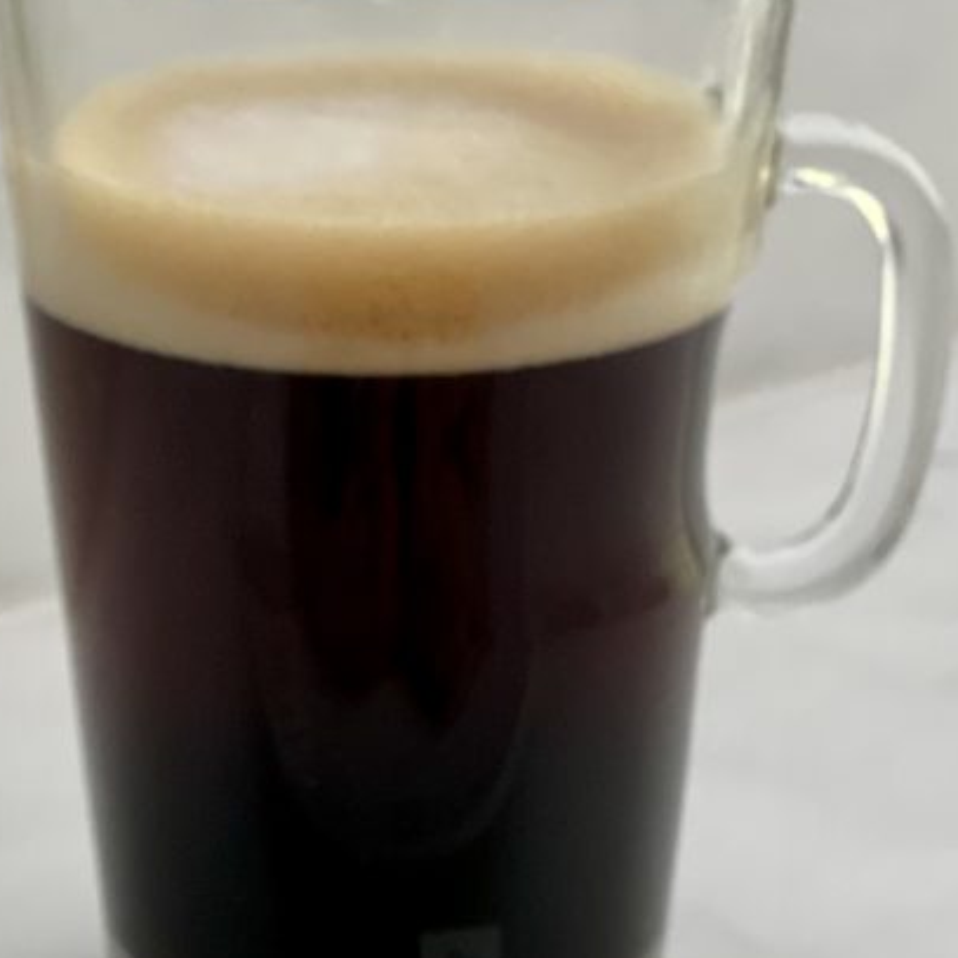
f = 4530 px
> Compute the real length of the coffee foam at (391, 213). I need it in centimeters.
Roughly 7.2 centimeters at its longest.
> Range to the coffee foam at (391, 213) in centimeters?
Its depth is about 43.7 centimeters.
